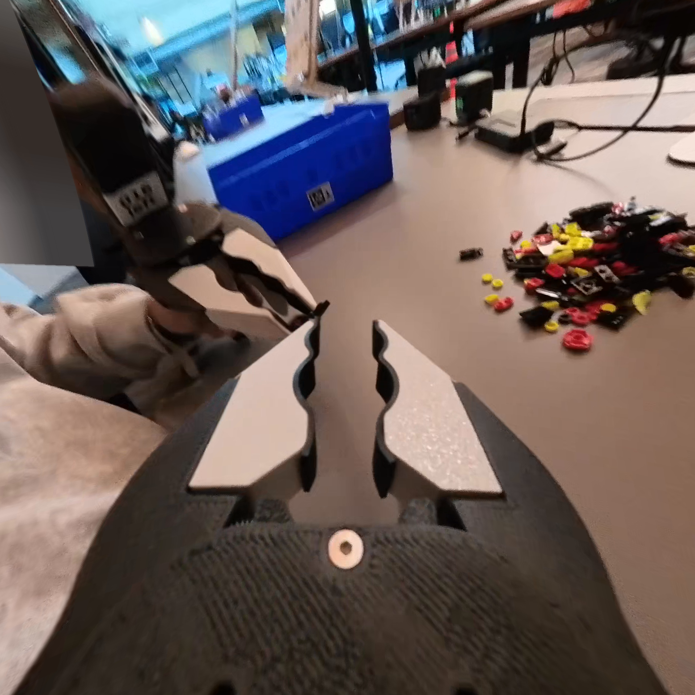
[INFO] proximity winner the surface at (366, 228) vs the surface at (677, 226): surface at (677, 226)
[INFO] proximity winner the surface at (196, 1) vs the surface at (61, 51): surface at (61, 51)
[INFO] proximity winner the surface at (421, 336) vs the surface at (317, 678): surface at (317, 678)
